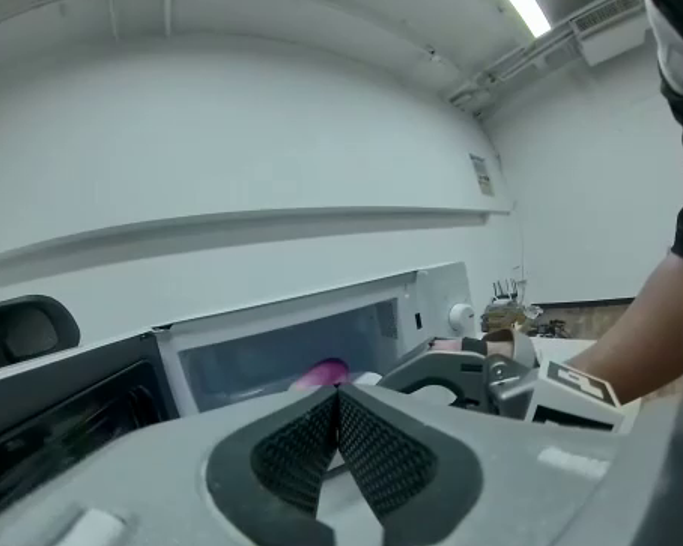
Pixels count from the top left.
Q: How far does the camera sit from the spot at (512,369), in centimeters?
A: 13.0 cm from the camera.
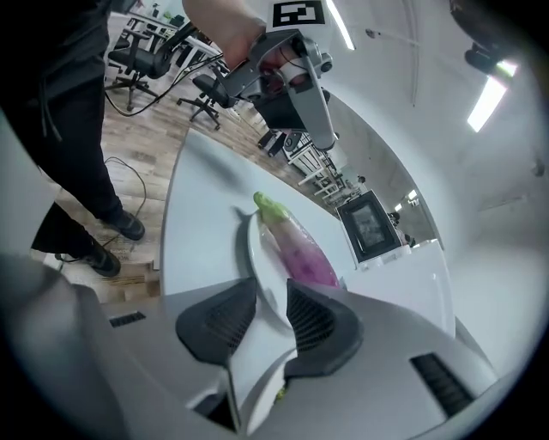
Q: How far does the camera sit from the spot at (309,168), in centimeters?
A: 401.0 cm from the camera.
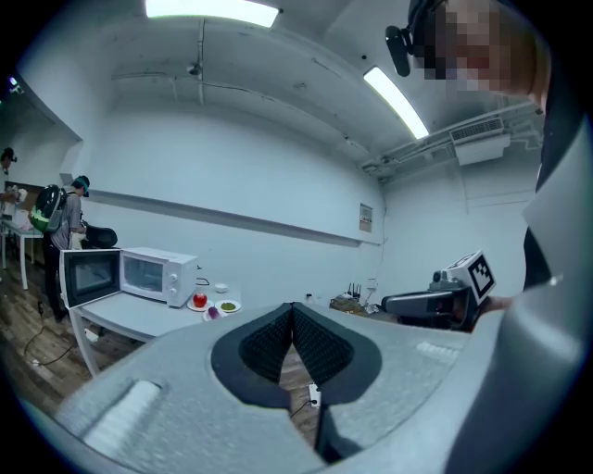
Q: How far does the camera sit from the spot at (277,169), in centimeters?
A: 189.1 cm from the camera.
